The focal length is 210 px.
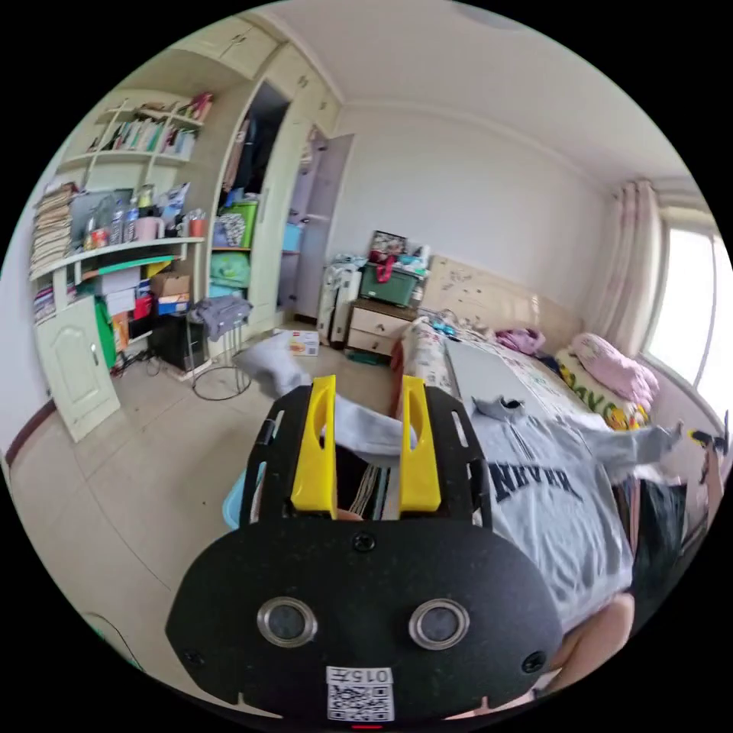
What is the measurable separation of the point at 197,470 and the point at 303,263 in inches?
109.48

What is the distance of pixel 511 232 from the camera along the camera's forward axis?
6.692 feet

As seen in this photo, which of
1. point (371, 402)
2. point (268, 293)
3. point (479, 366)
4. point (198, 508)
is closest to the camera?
point (198, 508)

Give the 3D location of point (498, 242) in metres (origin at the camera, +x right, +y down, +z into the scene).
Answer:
(1.637, -1.667, 2.147)

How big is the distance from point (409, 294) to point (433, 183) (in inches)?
61.89

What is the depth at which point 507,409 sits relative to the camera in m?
0.732

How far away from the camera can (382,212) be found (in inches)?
90.09

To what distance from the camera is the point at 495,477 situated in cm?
49.4

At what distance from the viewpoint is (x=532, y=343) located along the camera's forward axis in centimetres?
213.3

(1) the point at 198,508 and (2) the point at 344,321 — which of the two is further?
(2) the point at 344,321

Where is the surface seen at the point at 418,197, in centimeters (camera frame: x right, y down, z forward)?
(61.0, -221.7, 213.2)

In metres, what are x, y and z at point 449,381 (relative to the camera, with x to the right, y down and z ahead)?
(0.417, 0.040, 1.080)

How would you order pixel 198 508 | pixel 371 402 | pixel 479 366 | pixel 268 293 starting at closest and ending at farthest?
pixel 198 508, pixel 479 366, pixel 371 402, pixel 268 293

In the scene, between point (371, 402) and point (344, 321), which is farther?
point (344, 321)

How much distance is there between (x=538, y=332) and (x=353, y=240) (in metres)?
2.642

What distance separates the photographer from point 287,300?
9.719 feet

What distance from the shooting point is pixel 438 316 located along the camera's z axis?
2.111 m

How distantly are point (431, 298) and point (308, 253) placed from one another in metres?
1.769

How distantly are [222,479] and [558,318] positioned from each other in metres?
3.871

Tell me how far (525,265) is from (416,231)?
1505 millimetres

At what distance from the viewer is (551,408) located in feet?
3.305

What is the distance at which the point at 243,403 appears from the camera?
1.393m

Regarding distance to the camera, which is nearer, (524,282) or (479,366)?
(479,366)
